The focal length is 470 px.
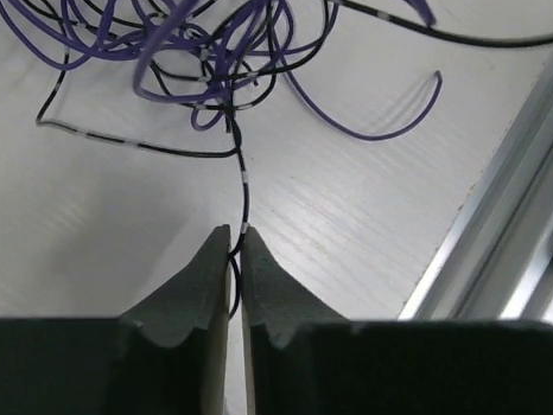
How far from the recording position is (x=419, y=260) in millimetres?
199

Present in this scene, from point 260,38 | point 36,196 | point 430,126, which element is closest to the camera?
point 36,196

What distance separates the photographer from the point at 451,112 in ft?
0.667

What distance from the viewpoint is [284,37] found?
0.180m

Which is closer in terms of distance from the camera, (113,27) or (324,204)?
(113,27)

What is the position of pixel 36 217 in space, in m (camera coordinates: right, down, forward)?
(-0.085, 0.004, 0.153)

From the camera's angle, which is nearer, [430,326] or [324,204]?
[430,326]

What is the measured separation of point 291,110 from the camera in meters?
0.181

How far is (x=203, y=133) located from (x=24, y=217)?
0.229 feet

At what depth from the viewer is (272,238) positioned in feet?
0.588

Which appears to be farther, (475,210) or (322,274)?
(475,210)

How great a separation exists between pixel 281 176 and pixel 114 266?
7.1 centimetres

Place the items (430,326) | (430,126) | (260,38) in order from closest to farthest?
1. (430,326)
2. (260,38)
3. (430,126)

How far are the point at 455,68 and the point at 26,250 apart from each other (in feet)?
0.613

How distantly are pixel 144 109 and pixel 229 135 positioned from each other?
3.3 cm

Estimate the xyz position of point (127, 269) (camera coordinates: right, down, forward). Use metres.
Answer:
(-0.055, 0.023, 0.163)

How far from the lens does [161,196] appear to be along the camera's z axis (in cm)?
16.6

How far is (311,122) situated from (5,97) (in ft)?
0.369

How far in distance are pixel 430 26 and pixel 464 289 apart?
11.3cm

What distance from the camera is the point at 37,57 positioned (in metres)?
0.153

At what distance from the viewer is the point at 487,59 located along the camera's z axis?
0.209m

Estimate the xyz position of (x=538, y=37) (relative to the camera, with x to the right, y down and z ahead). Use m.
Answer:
(0.119, -0.078, 0.218)

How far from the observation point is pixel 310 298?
9.0 cm
